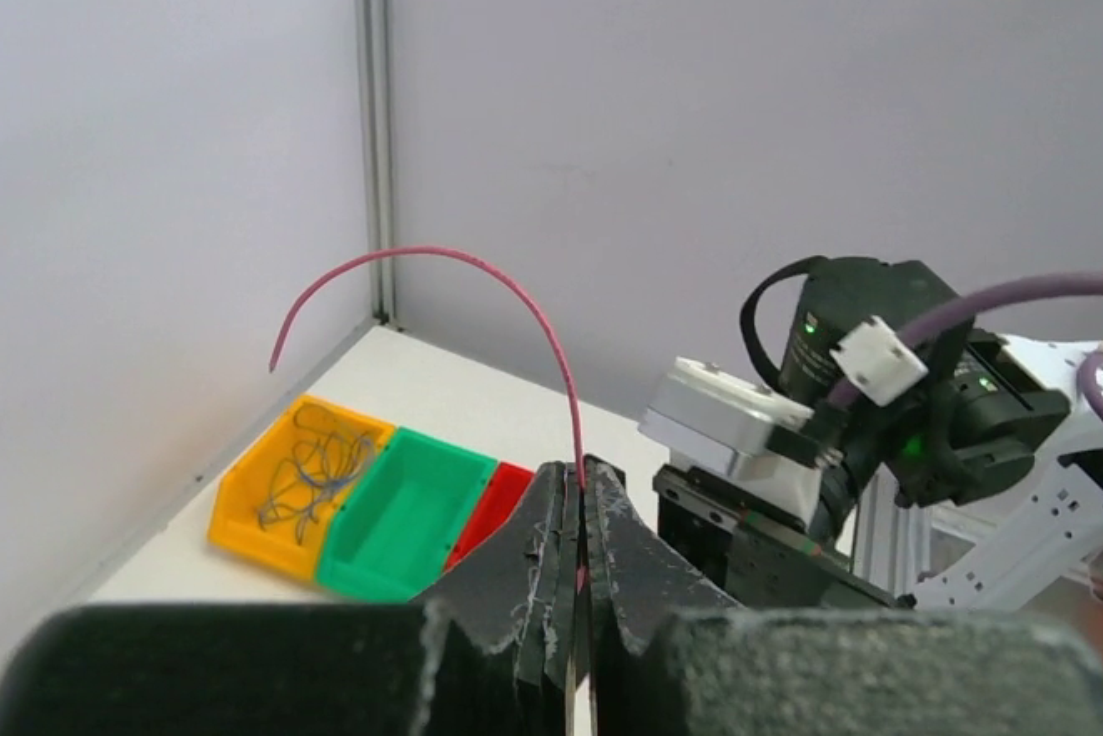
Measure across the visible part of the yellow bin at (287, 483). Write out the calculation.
Physical size ≈ 18.1 cm
Opposite edges: (251, 560), (334, 405)
Apparent size = √((334 - 251)² + (560 - 405)²) = 176 px
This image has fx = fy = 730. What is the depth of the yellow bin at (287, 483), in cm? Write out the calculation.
Distance from the camera = focal length · physical size / apparent size = 730 · 18.1 / 176 = 75.1 cm
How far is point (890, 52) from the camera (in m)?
0.666
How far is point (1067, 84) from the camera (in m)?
0.636
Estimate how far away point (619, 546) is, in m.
0.096
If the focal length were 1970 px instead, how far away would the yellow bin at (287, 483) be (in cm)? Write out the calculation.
Distance from the camera = focal length · physical size / apparent size = 1970 · 18.1 / 176 = 202.6 cm
